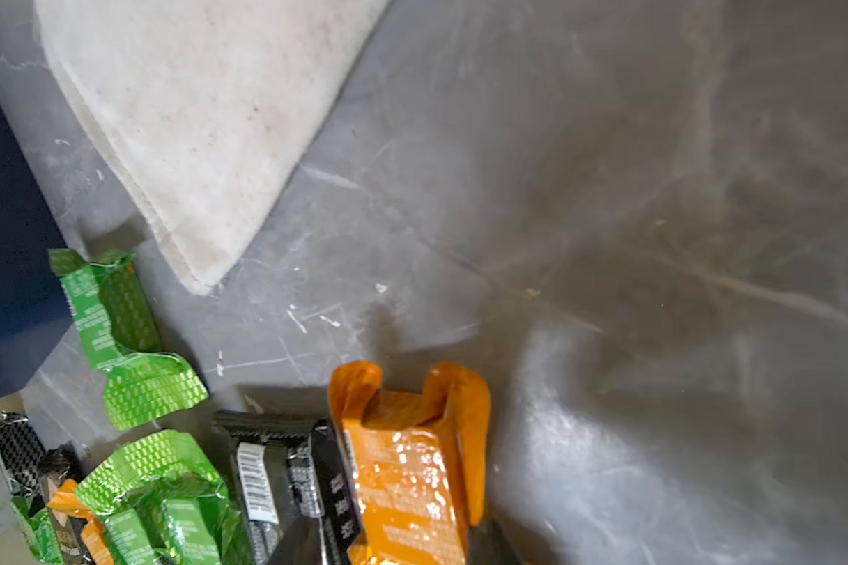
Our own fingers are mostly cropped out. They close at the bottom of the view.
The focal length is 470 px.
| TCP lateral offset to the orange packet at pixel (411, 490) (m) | 0.007 to the right |
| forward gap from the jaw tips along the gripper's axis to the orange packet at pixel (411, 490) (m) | 0.022 |
